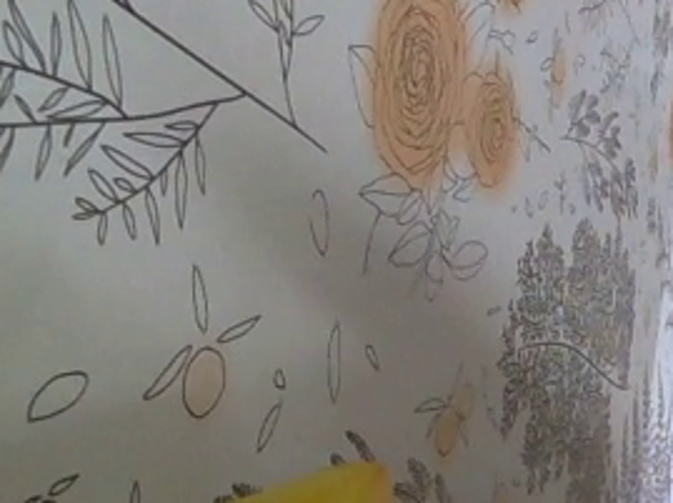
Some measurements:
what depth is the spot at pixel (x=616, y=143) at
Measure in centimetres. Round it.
approx. 33 centimetres

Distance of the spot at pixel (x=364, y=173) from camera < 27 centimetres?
yes

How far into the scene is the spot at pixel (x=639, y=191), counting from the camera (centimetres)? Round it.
approx. 37 centimetres

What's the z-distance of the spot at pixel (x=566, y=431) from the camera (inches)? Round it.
approx. 12 inches

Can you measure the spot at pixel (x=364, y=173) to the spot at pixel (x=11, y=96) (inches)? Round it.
approx. 3 inches

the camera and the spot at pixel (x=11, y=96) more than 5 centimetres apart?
yes

